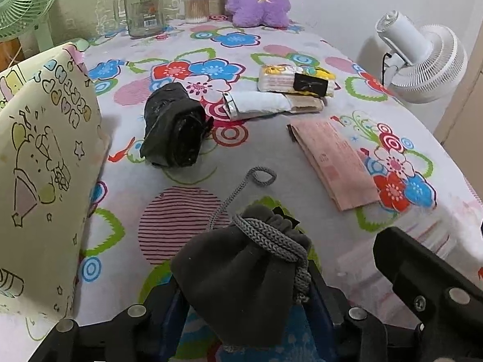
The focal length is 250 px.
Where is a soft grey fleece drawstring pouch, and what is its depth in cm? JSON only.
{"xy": [242, 281], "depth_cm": 9.2}
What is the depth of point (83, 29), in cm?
42.8
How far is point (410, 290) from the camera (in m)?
0.06
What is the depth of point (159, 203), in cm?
16.0
